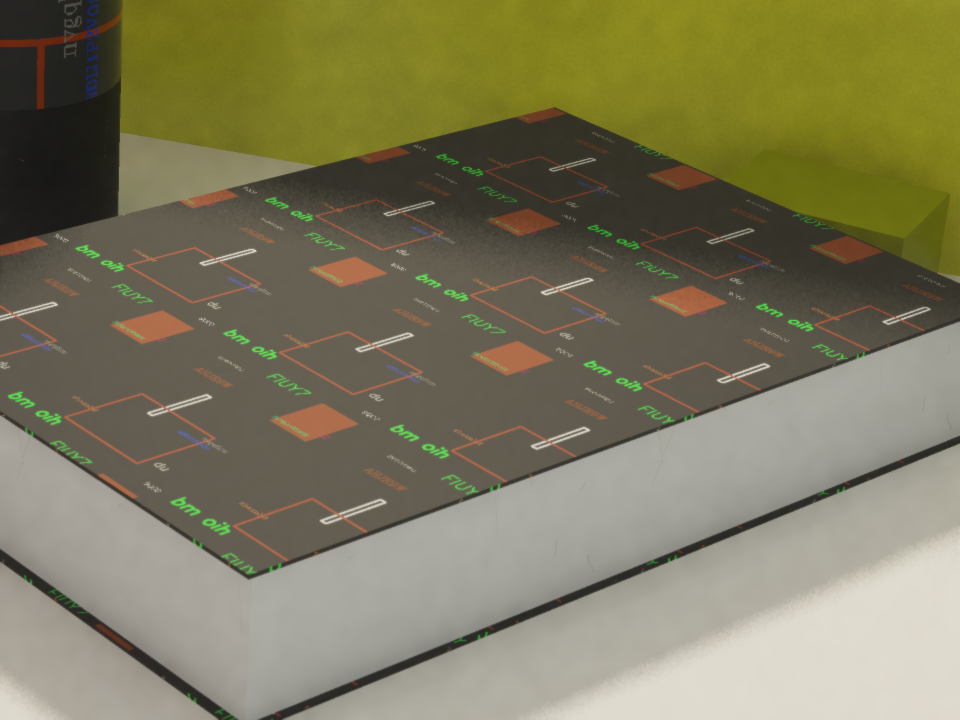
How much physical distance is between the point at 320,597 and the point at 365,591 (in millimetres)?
11

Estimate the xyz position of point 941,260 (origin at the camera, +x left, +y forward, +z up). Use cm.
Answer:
(-12.1, 73.3, 2.6)

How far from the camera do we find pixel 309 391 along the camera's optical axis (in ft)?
1.85

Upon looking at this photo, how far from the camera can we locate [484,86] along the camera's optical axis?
29.46 inches

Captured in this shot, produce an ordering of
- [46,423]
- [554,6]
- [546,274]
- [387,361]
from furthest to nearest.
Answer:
[554,6]
[546,274]
[387,361]
[46,423]

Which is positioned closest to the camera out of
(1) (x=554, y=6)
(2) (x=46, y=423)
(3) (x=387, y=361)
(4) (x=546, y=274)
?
(2) (x=46, y=423)

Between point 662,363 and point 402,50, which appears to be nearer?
point 662,363

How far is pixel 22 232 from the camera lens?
694 mm

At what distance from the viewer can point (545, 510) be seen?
54.9 cm

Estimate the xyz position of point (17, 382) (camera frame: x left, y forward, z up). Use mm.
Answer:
(93, 558, -4)

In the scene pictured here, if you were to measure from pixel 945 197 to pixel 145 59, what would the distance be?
0.737 ft

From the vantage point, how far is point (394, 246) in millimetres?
636

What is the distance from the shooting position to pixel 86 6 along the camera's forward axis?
0.68 meters

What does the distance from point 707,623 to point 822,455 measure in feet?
0.21

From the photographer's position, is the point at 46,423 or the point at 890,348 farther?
the point at 890,348

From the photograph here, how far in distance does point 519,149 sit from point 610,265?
73mm

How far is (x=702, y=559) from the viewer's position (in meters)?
0.58

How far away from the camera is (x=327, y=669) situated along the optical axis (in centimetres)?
52.2

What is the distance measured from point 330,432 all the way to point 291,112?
0.768 feet

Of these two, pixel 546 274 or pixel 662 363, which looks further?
pixel 546 274

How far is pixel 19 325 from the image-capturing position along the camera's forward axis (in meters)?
0.58

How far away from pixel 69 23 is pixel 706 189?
0.526 ft

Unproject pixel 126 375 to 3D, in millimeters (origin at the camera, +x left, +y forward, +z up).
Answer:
(72, 565, -3)
